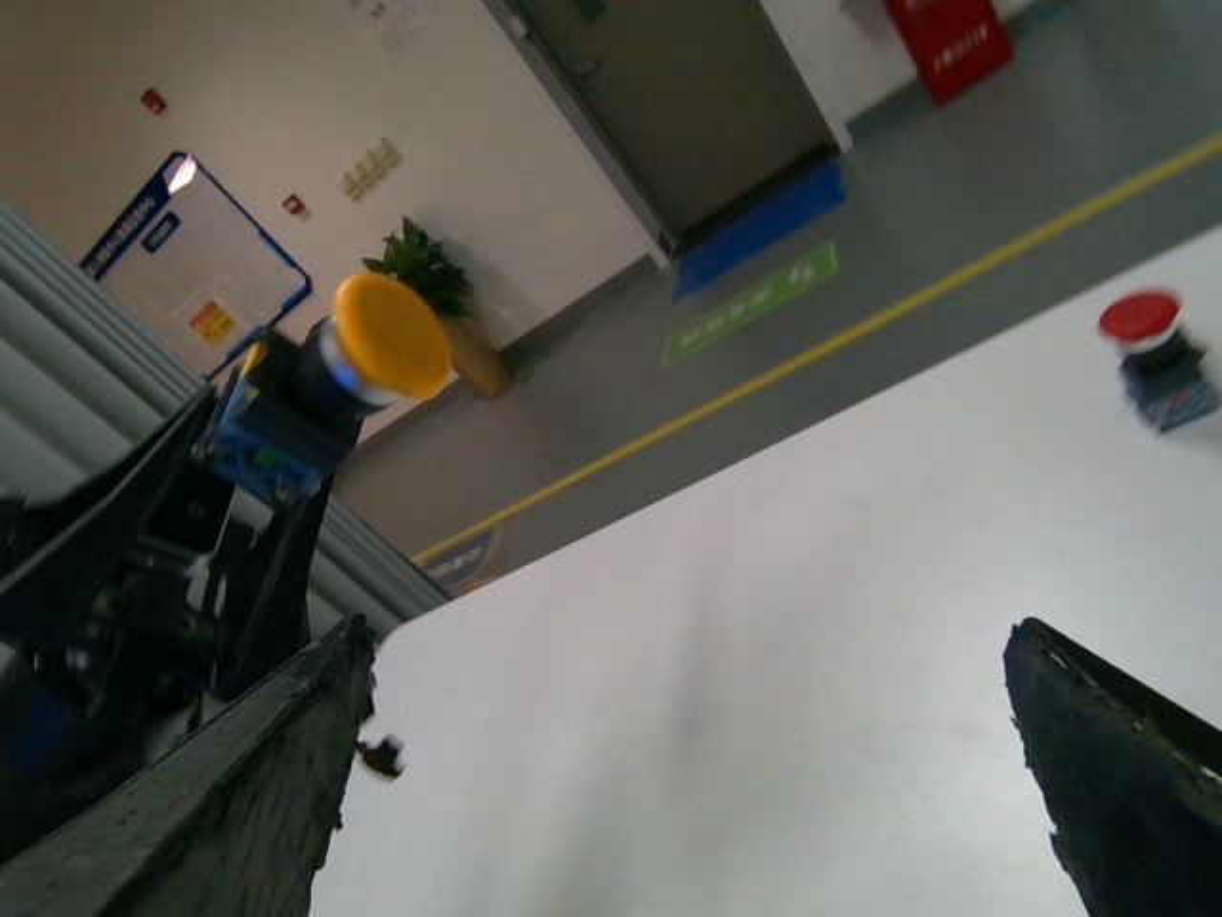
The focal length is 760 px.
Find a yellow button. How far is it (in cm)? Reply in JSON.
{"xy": [392, 339], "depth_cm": 20.0}
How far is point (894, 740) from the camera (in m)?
0.40
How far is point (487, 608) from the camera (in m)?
0.81
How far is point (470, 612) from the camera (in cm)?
82.4
